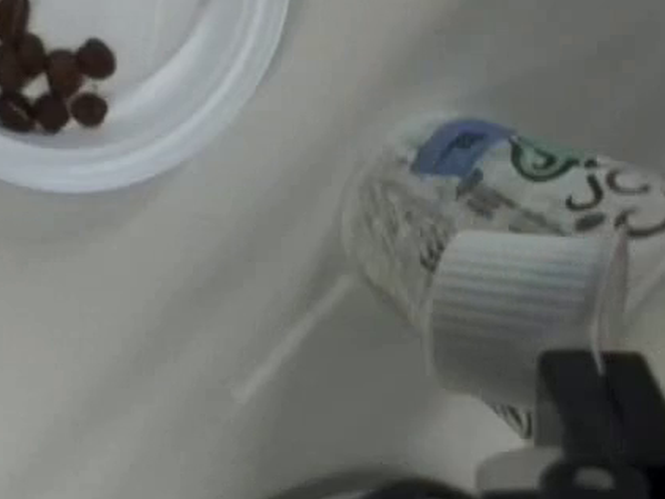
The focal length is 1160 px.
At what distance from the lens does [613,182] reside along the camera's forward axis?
27.0 centimetres

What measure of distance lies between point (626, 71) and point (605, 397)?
247 mm

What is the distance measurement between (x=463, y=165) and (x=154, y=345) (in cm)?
9.6

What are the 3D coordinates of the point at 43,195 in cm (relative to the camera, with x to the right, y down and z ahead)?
(-6.8, -1.3, 27.8)

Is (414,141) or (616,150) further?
(616,150)

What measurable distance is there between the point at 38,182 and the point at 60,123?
0.017m

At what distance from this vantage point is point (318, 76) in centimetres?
30.7

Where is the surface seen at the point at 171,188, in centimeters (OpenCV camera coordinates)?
(-4.1, -1.5, 29.7)

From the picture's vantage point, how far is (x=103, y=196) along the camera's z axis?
287 mm

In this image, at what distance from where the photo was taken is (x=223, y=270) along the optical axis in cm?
31.8

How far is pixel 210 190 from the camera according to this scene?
304 mm

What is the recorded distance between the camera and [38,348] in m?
0.295

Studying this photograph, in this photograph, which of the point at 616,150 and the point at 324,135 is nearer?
the point at 324,135

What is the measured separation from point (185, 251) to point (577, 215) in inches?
4.11

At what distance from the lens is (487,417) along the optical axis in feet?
1.338

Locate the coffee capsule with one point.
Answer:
(514,302)

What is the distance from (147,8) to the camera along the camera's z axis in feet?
0.888

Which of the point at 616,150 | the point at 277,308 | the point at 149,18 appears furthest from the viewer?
the point at 616,150
